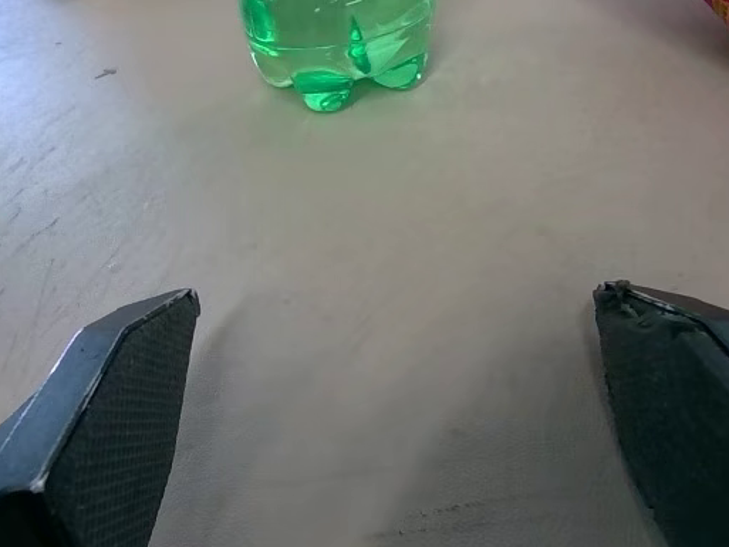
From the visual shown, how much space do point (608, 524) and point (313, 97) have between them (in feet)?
0.414

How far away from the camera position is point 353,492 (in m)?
0.094

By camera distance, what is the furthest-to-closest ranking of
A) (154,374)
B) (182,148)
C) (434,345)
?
(182,148) → (434,345) → (154,374)

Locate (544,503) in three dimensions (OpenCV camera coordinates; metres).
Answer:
(0.028, 0.036, 0.091)

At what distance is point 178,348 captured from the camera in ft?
0.288

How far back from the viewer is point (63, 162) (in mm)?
163

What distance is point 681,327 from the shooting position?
0.076 meters

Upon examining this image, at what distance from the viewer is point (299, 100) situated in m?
0.170

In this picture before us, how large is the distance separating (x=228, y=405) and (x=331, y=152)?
78 millimetres

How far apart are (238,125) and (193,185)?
0.026m

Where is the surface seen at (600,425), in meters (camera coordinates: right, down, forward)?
(0.040, 0.026, 0.098)

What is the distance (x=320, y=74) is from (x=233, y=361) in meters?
0.085

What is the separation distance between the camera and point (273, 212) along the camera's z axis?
14.0cm

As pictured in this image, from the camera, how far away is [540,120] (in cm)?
15.1

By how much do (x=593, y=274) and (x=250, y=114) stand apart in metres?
0.108

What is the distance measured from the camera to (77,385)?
6.5 cm

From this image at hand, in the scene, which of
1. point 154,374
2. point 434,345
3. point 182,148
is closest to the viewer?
point 154,374

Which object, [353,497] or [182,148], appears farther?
[182,148]

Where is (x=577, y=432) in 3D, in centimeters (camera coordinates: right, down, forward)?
(3.6, 2.7, 9.7)

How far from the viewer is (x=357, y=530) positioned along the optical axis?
3.56 inches

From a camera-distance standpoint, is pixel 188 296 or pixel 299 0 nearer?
pixel 188 296

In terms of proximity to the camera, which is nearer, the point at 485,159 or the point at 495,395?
the point at 495,395
